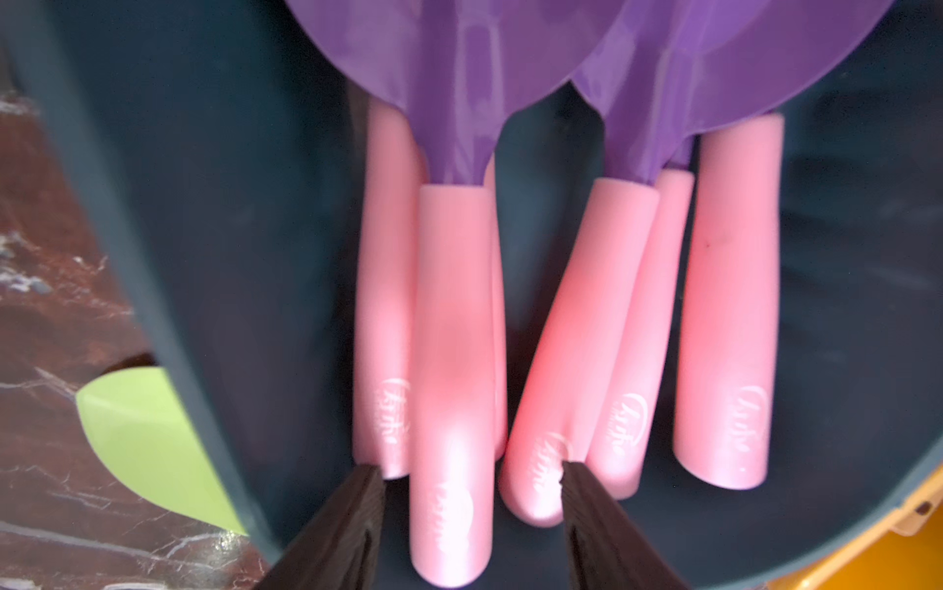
Estimate the sideways and vertical offset of the purple shovels seen at column 459, row 67 from the gripper's line of sight. In mm, please. Needs 2 millimeters left and 97 millimeters up to point at the purple shovels seen at column 459, row 67.
How far ahead of the fingertips is the purple shovels seen at column 459, row 67, measured along the gripper's pointing direction? In mm, please. Roughly 22 millimeters ahead of the tips.
